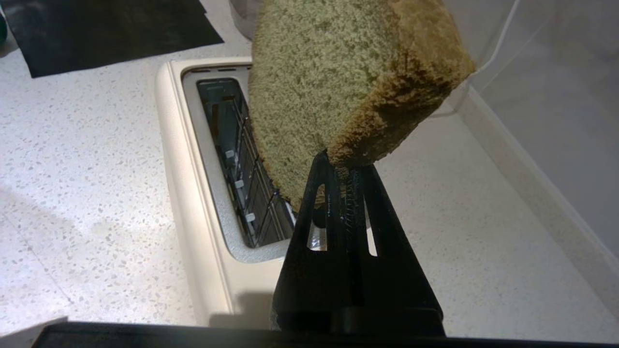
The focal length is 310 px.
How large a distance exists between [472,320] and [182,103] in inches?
14.79

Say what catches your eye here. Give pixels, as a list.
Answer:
- bread (339, 82)

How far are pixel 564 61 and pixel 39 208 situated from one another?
2.117 ft

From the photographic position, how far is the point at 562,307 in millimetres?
400

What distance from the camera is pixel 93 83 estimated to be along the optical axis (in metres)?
0.39

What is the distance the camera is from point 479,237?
425mm

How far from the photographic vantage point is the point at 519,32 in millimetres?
461

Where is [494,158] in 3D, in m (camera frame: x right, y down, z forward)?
(0.304, -0.030, 0.515)

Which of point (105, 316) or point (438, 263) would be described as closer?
point (105, 316)

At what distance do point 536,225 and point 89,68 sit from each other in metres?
0.66

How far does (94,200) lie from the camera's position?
1.033ft

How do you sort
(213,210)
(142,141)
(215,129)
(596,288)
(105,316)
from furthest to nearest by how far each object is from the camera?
(596,288) > (142,141) > (105,316) > (215,129) > (213,210)

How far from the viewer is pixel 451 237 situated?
0.41m

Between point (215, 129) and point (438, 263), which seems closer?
point (215, 129)

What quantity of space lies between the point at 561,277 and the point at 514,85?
287 millimetres

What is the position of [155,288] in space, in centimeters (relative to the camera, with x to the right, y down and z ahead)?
(-14.4, 10.4, 28.9)

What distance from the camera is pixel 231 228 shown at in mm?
169

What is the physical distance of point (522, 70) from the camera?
18.45 inches
